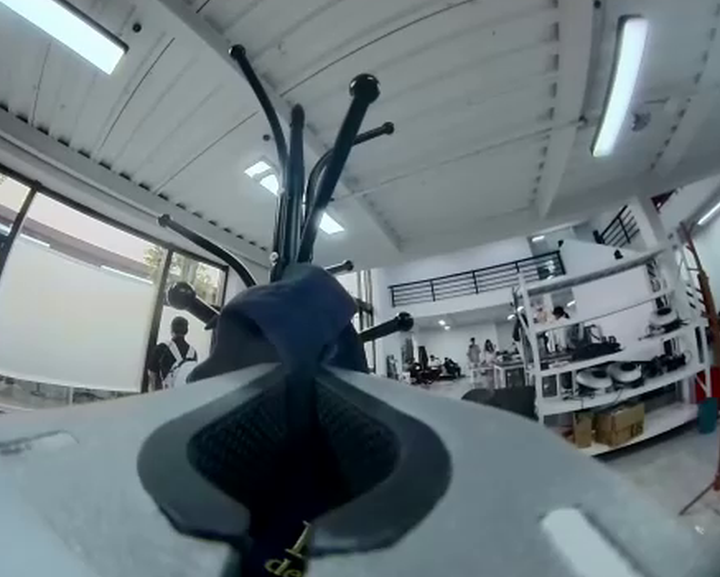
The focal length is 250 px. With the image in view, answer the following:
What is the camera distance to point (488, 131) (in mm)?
1684

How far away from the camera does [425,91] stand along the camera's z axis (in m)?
1.335

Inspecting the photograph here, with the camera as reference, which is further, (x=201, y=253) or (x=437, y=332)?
(x=437, y=332)

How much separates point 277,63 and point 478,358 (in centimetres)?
593.2

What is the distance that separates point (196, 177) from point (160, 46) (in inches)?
49.27

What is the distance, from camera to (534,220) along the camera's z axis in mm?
2802

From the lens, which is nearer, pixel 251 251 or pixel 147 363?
pixel 147 363

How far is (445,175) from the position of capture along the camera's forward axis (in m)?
2.198

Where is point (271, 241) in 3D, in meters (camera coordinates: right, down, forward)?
(-1.214, -0.630, 3.220)

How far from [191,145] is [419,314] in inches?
213.89

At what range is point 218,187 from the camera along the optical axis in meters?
2.008

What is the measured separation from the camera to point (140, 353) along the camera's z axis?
6.937 ft

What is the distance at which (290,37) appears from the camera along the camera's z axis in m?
0.889

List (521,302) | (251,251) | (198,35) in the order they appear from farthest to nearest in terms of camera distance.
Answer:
(251,251) → (521,302) → (198,35)

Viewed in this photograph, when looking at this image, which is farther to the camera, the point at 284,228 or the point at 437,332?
the point at 437,332

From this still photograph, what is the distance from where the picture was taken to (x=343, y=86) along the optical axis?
1.248 metres

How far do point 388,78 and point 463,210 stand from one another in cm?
191.6

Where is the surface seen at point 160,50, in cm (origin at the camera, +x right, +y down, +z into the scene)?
(-107.8, -133.1, 71.6)

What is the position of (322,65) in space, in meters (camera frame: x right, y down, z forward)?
(-0.165, -1.290, 1.089)

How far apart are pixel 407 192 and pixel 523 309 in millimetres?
1769

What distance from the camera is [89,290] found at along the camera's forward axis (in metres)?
1.656

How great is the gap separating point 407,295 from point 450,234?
284.9 cm

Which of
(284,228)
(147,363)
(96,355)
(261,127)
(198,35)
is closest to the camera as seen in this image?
(284,228)
